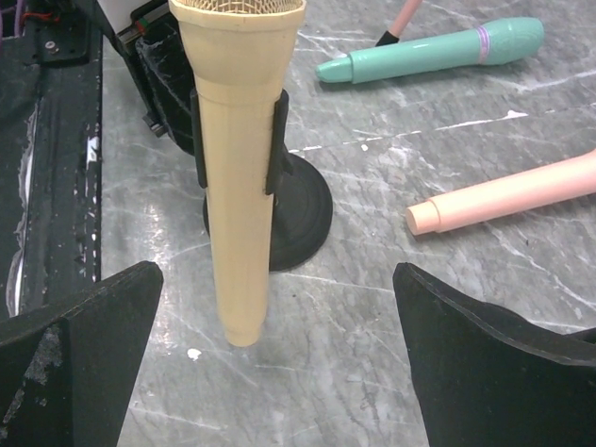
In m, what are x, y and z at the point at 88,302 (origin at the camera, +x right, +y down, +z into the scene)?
(-0.053, 0.020, 0.101)

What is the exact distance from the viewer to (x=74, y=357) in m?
0.092

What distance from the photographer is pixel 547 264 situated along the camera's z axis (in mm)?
357

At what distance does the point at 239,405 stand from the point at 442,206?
0.748 ft

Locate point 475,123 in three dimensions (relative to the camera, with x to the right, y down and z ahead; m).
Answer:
(0.180, -0.102, 0.418)

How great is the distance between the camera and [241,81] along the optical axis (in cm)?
15.1

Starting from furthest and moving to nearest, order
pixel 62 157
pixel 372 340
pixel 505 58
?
pixel 505 58, pixel 62 157, pixel 372 340

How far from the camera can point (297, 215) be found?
0.355m

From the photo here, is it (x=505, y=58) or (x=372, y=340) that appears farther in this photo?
(x=505, y=58)

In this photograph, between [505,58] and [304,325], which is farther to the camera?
[505,58]

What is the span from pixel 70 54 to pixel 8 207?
0.185m

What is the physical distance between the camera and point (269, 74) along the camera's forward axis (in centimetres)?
15.3

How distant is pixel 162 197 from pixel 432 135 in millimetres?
270

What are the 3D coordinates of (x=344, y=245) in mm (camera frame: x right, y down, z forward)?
(40, 19, 361)

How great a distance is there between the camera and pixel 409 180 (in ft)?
1.275

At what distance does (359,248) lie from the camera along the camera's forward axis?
36.0 cm

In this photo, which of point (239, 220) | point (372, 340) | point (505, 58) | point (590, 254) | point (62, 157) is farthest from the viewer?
point (505, 58)

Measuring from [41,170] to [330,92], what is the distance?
0.973 ft

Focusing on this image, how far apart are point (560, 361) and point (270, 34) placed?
0.125m

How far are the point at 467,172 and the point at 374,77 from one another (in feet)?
0.441

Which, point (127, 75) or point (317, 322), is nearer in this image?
point (317, 322)

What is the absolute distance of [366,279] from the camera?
13.71 inches

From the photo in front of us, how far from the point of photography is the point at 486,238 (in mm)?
366
